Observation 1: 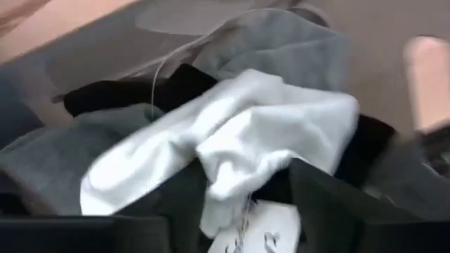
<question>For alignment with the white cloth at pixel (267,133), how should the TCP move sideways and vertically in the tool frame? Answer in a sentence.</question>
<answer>Slide 0.3 in right and 0.7 in up.</answer>
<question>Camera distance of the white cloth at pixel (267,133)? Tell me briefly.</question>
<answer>Maybe 4.0 in.</answer>
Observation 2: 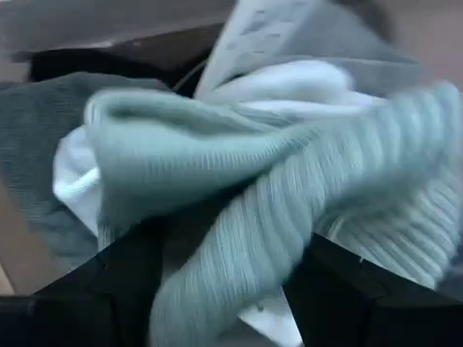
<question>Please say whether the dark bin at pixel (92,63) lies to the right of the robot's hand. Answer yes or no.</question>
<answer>no</answer>
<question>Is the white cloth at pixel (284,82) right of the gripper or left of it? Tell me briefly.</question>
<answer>Right!</answer>
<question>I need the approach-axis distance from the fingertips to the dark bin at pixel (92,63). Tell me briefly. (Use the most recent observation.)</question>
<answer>Estimated 2.4 in.</answer>
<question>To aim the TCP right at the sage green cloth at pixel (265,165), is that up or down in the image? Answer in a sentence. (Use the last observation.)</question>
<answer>Shift up.</answer>
